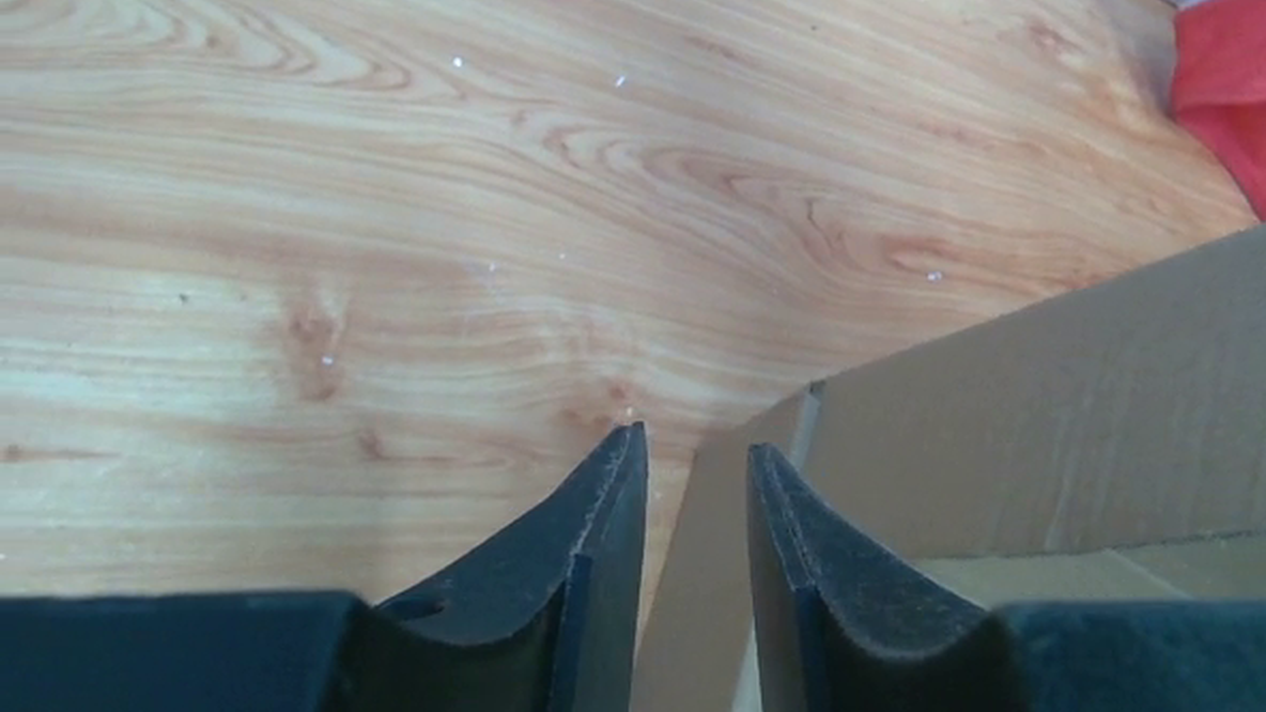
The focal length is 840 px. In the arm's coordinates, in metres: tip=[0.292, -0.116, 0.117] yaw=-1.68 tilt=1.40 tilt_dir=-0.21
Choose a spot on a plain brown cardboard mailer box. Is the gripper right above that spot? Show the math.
Plain brown cardboard mailer box: at (1138, 437)
Spot straight below the gripper: (499, 571)
Offset right in the picture: about 0.052 m
Offset up in the picture: about -0.003 m
Picture right, in the arm's axes = (cos(yaw), sin(yaw)) = (cos(-1.68), sin(-1.68)) = (-0.109, -0.994)
Picture up, in the arm's axes = (-sin(yaw), cos(yaw)) = (0.994, -0.109)
Move = offset right * picture right + offset up * picture up = 0.052 * (-0.109, -0.994) + (-0.003) * (0.994, -0.109) = (-0.009, -0.051) m
Target = tip + move = (0.292, -0.116) + (-0.009, -0.051) = (0.283, -0.167) m
Length of the move = sqrt((-0.009)^2 + (-0.051)^2) = 0.052 m
Lined up (within 0.02 m)? 0.052 >= 0.02, so no
